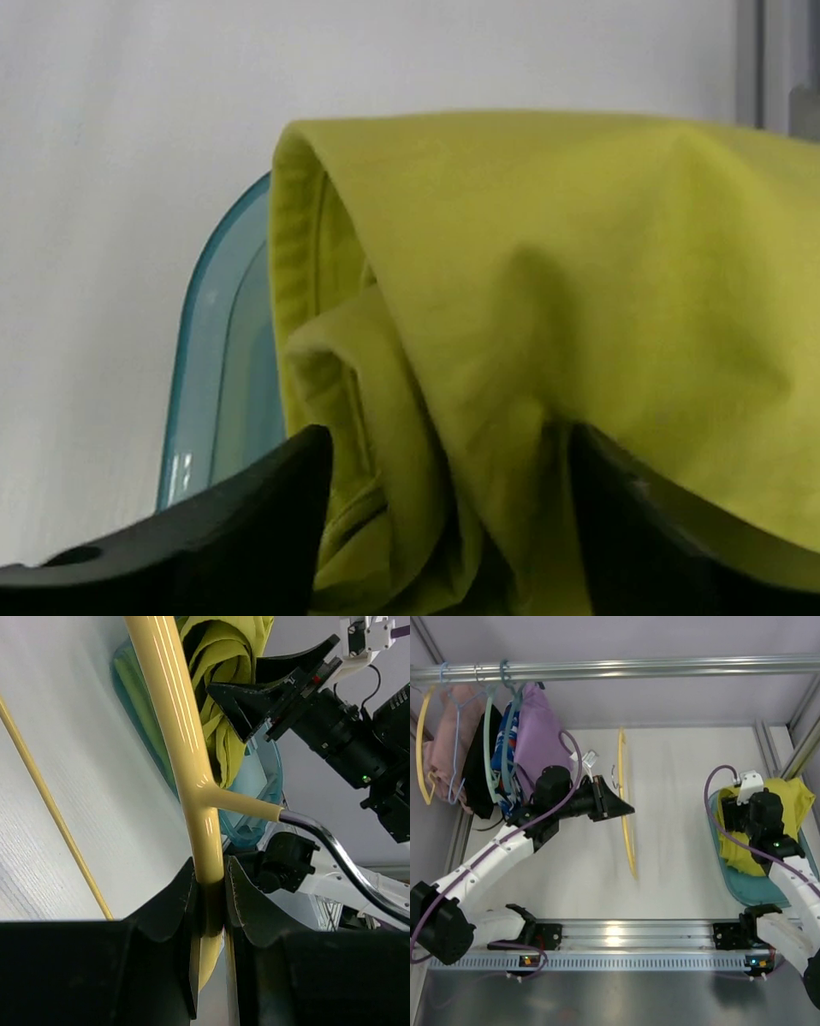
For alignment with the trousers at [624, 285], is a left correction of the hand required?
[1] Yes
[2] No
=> 2
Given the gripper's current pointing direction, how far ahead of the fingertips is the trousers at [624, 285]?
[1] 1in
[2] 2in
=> 1
